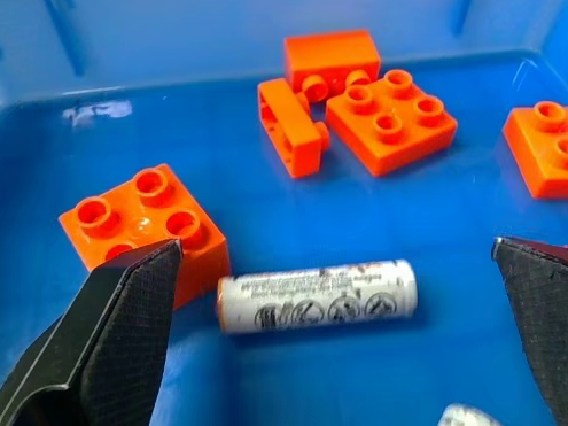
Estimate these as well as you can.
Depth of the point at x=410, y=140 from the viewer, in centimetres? 15.0
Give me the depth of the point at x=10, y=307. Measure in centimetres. 11.9
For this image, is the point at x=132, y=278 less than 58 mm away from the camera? No
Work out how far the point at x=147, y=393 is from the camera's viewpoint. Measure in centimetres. 7.6
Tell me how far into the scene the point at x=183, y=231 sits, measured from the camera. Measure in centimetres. 11.8
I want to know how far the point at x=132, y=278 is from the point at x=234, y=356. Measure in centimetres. 4.8
